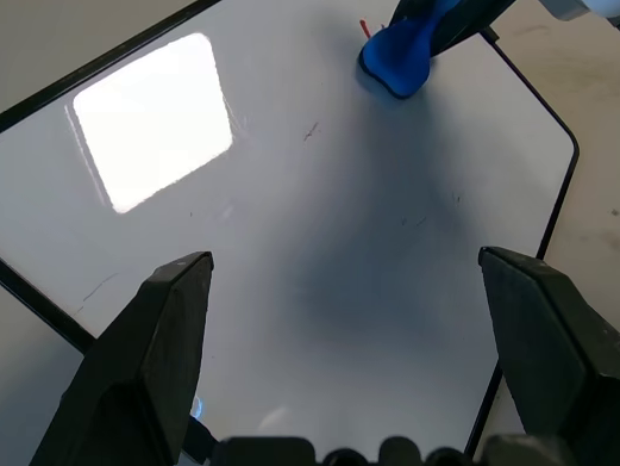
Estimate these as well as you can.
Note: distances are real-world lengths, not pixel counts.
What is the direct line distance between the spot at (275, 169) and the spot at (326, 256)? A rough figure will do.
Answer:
Just about 4 centimetres.
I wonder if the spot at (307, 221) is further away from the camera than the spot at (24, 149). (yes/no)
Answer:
Yes.
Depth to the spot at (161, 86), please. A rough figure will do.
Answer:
Somewhere near 18 centimetres.
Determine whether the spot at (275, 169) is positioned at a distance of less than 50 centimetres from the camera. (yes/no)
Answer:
Yes.
